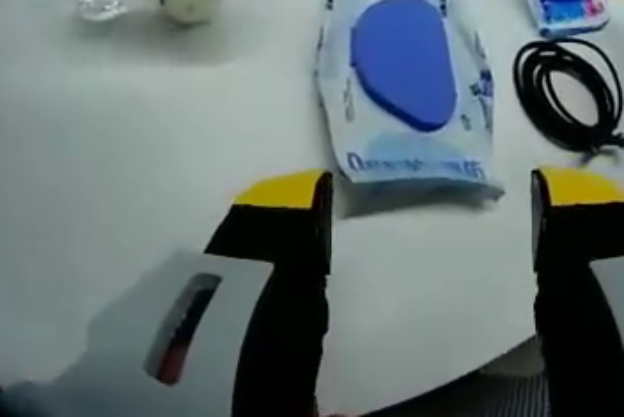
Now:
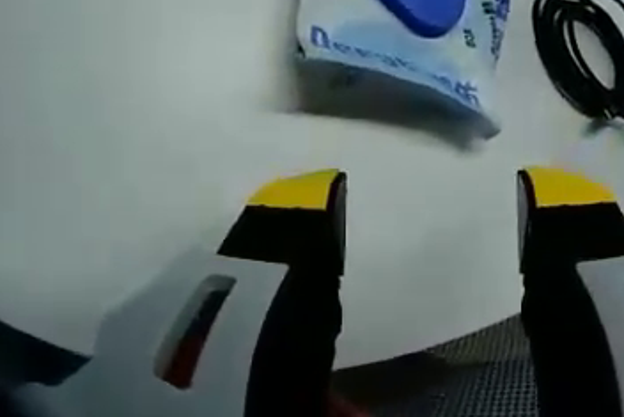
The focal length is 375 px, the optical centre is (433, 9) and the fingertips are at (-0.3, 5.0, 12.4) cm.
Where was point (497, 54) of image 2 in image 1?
[490, 128]
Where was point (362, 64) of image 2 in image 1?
[392, 176]
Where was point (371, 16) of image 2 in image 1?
[386, 130]
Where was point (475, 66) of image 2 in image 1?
[476, 144]
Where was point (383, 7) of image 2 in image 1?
[394, 118]
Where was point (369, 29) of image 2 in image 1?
[388, 141]
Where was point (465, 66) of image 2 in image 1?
[468, 147]
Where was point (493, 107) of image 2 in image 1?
[495, 174]
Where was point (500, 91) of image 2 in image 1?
[498, 155]
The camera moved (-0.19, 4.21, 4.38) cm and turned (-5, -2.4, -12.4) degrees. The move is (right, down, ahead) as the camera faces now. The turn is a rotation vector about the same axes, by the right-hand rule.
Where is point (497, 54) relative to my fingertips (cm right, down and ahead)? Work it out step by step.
Match in image 1: (490, 128)
Lens distortion: too large to triangulate
Depth by eye ≈ 21.0 cm
Right of the camera = (x − centre x) × depth / focal length = (497 − 433) × 21.0 / 375 = 3.6 cm
Down from the camera = (y − centre y) × depth / focal length = (54 − 9) × 21.0 / 375 = 2.5 cm
From the fingertips = (right, down, depth) − fingertips = (3.6, 2.5, 21.0) − (-0.3, 5.0, 12.4) = (3.9, -2.5, 8.6) cm
Is that point where the fingertips would close? no
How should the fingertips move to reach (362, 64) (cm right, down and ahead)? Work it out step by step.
Match in image 1: (392, 176)
Lens distortion: too large to triangulate
Depth by eye ≈ 13.9 cm
Right of the camera = (x − centre x) × depth / focal length = (362 − 433) × 13.9 / 375 = -2.6 cm
Down from the camera = (y − centre y) × depth / focal length = (64 − 9) × 13.9 / 375 = 2.0 cm
From the fingertips = (right, down, depth) − fingertips = (-2.6, 2.0, 13.9) − (-0.3, 5.0, 12.4) = (-2.3, -3.0, 1.5) cm
Is that point where the fingertips would close? no
